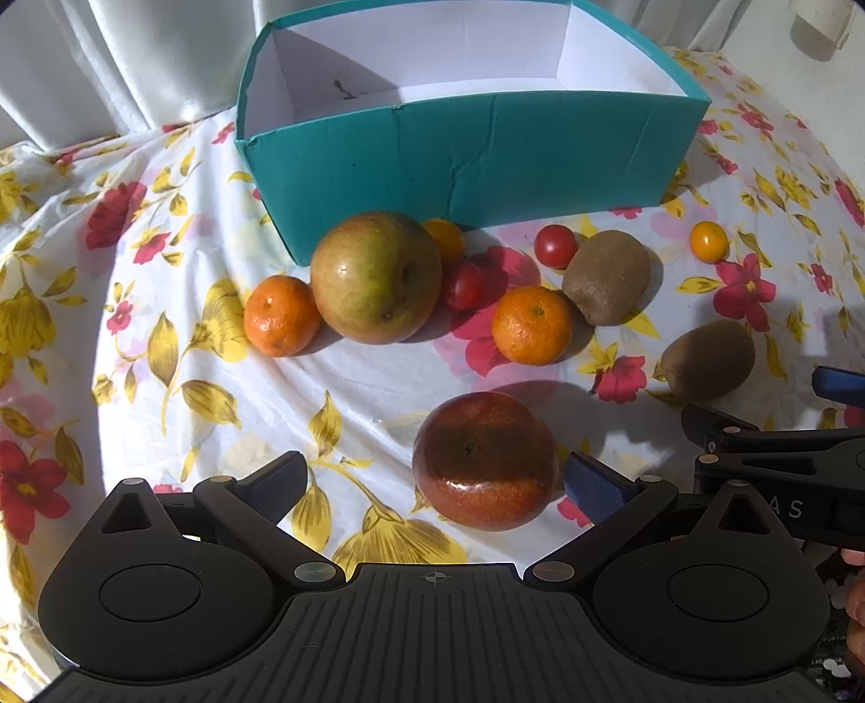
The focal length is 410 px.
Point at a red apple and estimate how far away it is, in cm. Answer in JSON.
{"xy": [485, 468], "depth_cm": 16.0}
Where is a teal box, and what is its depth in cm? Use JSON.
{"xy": [487, 157], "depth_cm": 20.5}
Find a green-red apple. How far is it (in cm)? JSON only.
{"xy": [376, 277], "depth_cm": 18.4}
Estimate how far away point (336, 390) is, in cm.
22.6
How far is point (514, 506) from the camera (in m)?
0.156
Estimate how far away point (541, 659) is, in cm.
3.9
